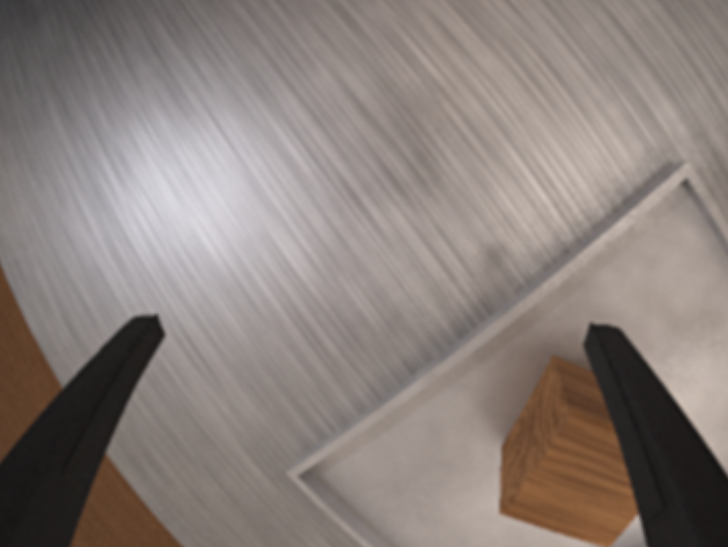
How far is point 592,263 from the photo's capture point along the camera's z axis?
0.153m

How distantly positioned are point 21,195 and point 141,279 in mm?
146

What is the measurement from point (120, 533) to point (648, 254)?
1.953 m

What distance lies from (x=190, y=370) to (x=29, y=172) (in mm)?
192

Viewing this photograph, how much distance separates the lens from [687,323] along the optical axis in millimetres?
144

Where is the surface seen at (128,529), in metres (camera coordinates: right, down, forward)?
(-0.945, 0.962, 1.334)

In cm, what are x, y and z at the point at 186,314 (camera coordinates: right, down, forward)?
(-9.4, 2.1, 21.9)

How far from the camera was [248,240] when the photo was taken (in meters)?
0.199

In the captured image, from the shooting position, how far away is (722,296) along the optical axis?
137 millimetres

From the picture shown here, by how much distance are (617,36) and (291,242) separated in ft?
0.538

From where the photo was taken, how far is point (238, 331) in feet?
0.692

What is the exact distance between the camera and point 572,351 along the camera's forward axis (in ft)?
0.532

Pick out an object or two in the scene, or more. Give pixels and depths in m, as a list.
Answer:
- tray (465, 417): 0.181 m
- block (566, 461): 0.122 m

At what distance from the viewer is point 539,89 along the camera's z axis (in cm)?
15.0

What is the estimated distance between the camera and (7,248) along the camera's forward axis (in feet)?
0.890
